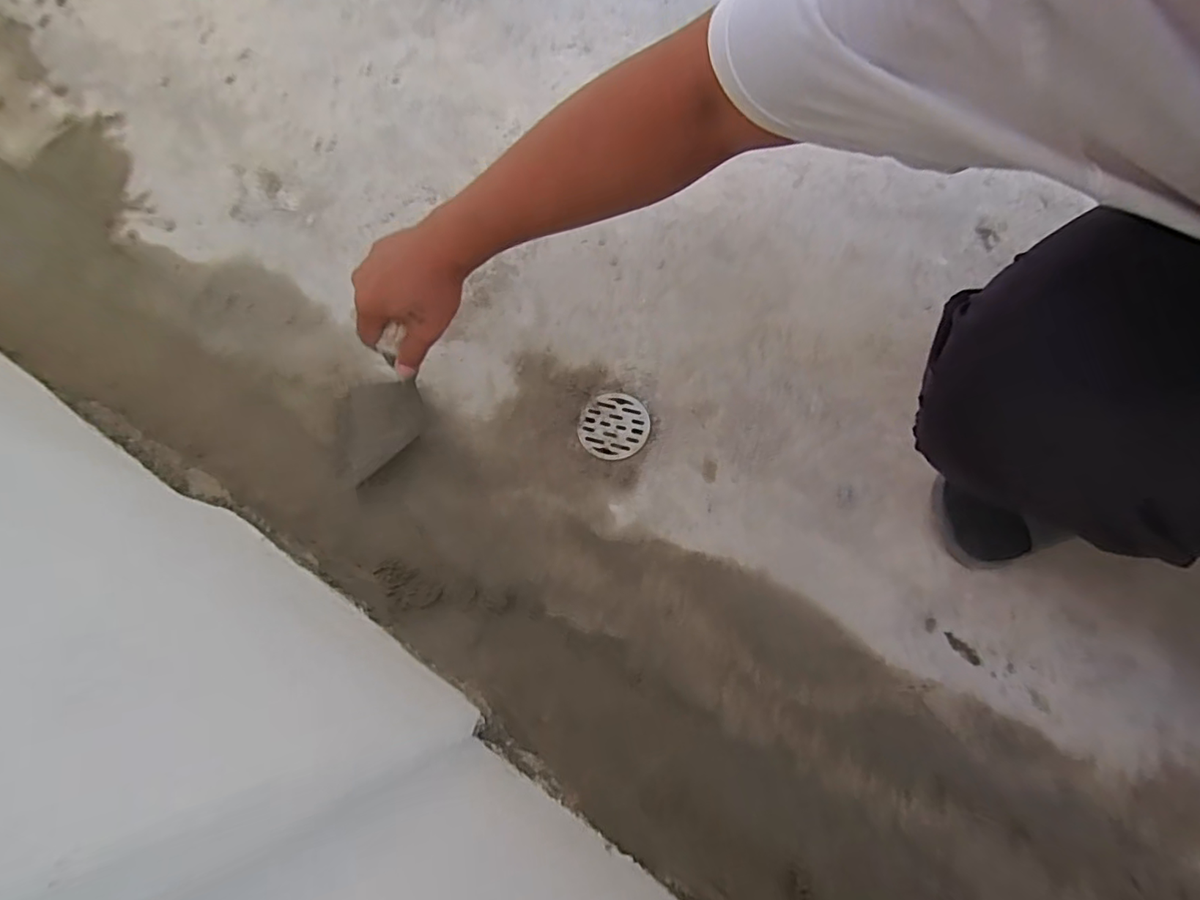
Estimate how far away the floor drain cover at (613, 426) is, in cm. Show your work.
Edges: (577, 426), (651, 426)
Physical size ≈ 7.8 cm
Size in pixels = 651 - 577 = 74 px
Focal length ≈ 550 px
Distance = focal length · physical size / size in pixels = 550 · 7.8 / 74 = 58.0 cm
